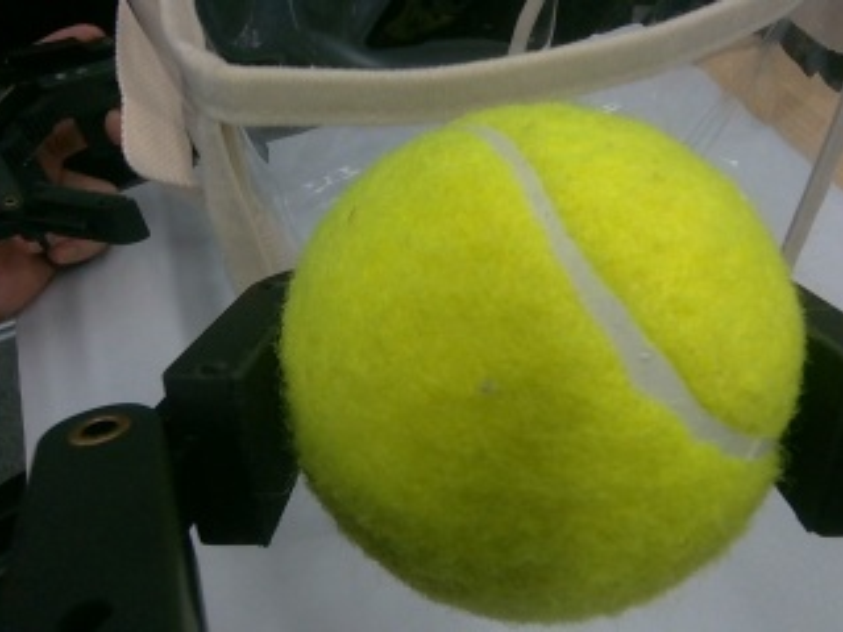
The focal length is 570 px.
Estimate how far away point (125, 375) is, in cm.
31.5
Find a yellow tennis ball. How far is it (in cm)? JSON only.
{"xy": [538, 356], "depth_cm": 5.9}
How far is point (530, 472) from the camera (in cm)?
6.0
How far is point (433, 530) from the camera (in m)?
0.064
